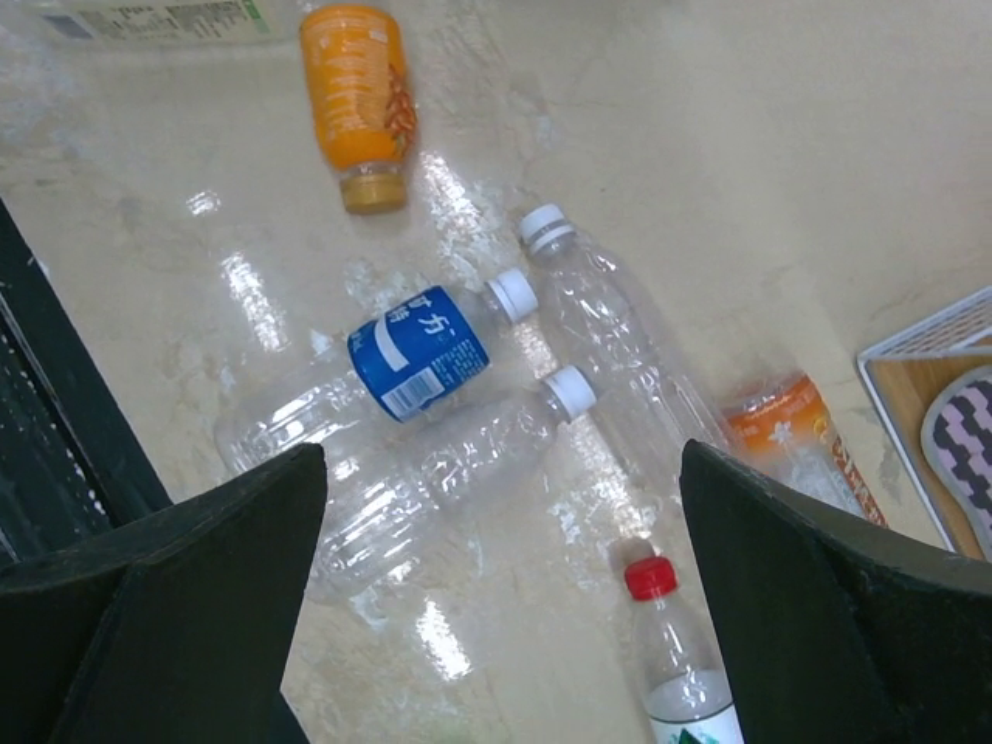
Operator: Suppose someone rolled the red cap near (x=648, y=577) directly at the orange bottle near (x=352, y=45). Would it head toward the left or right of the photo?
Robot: left
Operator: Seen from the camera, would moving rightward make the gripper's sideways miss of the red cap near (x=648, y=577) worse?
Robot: no
